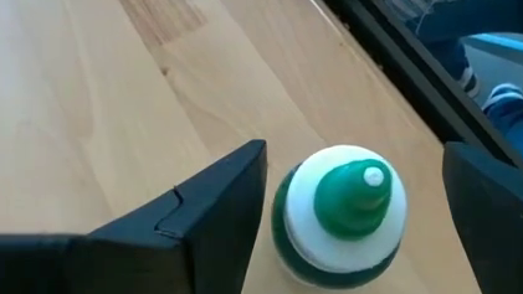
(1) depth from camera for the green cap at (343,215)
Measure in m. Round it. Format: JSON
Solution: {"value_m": 0.08}
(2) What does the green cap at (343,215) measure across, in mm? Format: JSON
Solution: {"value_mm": 16}
